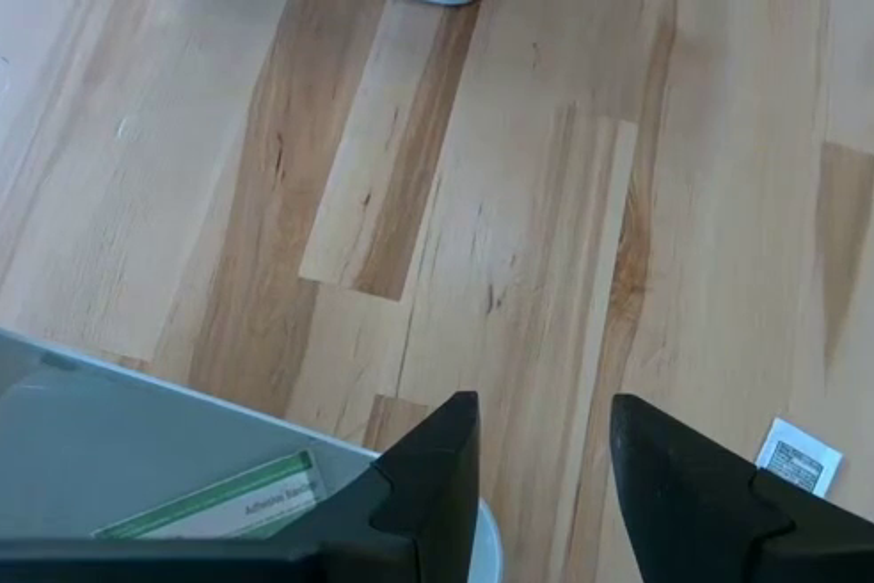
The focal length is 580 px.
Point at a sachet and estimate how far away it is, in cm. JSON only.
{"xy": [796, 464], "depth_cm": 24.5}
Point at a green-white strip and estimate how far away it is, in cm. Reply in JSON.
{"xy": [214, 502], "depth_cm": 21.1}
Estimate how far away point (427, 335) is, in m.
0.24
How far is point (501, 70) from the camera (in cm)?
27.3
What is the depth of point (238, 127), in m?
0.25
